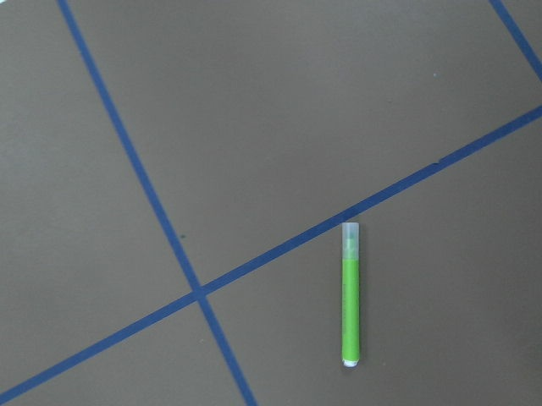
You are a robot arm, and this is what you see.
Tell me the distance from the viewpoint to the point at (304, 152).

40.4 centimeters

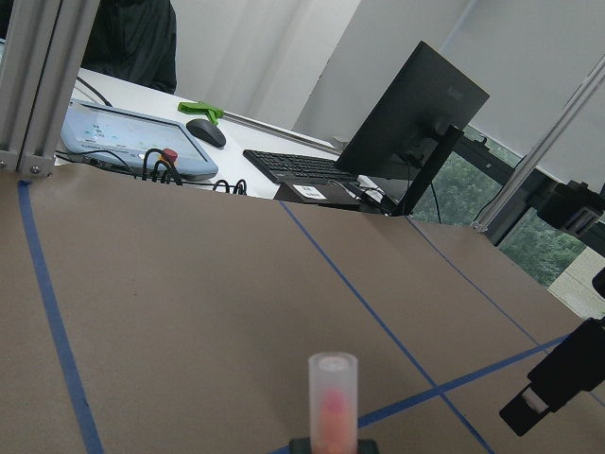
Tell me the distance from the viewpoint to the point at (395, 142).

107.0 centimeters

